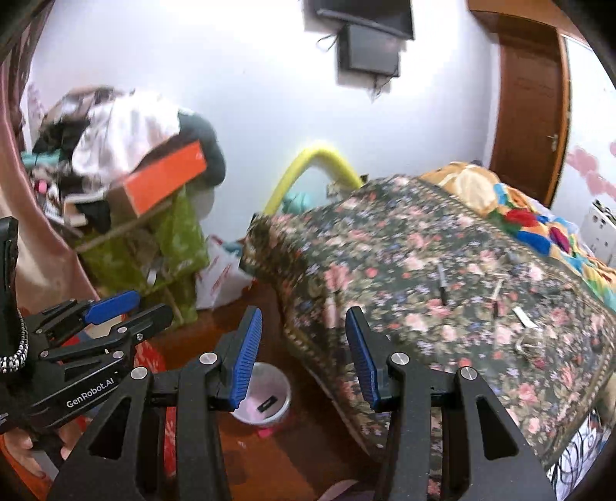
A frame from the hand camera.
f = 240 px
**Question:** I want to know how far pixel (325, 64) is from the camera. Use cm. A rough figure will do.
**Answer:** 91 cm

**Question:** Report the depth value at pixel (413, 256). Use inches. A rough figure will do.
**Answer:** 20 in

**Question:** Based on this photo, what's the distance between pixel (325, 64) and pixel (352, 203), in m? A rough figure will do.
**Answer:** 0.84 m

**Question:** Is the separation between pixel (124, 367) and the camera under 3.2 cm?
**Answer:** no

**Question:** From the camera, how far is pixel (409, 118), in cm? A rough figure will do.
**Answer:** 131 cm

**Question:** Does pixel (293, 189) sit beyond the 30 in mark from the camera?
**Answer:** yes

